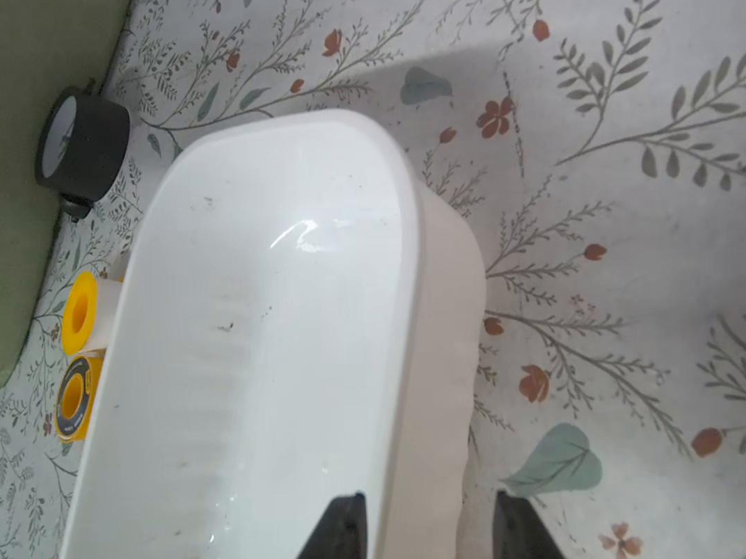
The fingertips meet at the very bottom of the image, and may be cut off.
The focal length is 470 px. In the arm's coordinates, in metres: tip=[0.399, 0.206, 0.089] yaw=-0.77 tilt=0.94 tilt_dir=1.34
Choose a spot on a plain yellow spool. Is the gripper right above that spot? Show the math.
Plain yellow spool: at (82, 302)
Spot straight below the gripper: (556, 487)
Error right in the picture: about -0.343 m
Error up in the picture: about 0.092 m
Picture right, in the arm's axes = (cos(yaw), sin(yaw)) = (cos(-0.77), sin(-0.77)) = (0.718, -0.696)
Picture up, in the arm's axes = (-sin(yaw), cos(yaw)) = (0.696, 0.718)
Move = error right * picture right + error up * picture up = -0.343 * (0.718, -0.696) + 0.092 * (0.696, 0.718) = (-0.182, 0.305) m
Goal = tip + move = (0.399, 0.206) + (-0.182, 0.305) = (0.217, 0.511) m
Length of the move = sqrt((-0.182)^2 + 0.305^2) = 0.355 m
Lined up (within 0.02 m)? 0.355 >= 0.02, so no
